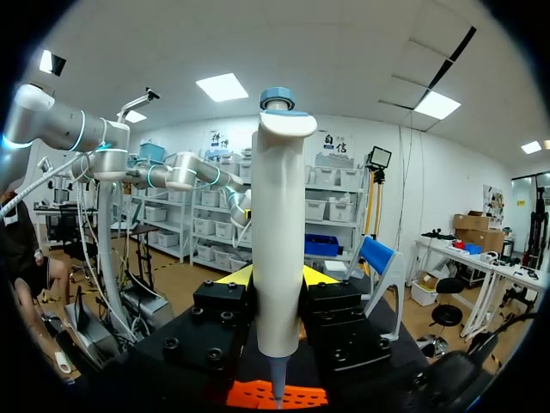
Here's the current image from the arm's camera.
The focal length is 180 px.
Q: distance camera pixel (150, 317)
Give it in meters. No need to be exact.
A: Roughly 0.76 m from the viewpoint.
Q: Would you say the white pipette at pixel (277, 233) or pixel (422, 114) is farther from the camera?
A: Pixel (422, 114) is more distant.
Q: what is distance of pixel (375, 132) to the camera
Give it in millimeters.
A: About 2514 mm from the camera.
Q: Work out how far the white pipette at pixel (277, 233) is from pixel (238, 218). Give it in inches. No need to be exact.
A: Just about 28 in.
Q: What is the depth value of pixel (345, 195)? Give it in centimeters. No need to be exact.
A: 192 cm.
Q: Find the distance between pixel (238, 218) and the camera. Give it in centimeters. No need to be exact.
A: It's about 77 cm away.
